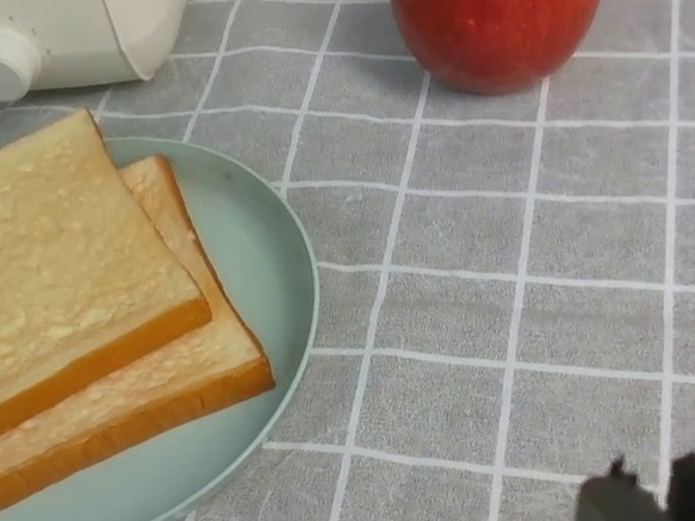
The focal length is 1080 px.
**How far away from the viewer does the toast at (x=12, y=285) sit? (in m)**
~0.376 m

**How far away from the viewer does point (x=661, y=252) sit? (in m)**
~0.394 m

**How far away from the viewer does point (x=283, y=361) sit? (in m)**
~0.381 m

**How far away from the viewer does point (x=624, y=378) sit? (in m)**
~0.363 m

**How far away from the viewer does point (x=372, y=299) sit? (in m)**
~0.397 m

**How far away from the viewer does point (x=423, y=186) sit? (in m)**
~0.431 m

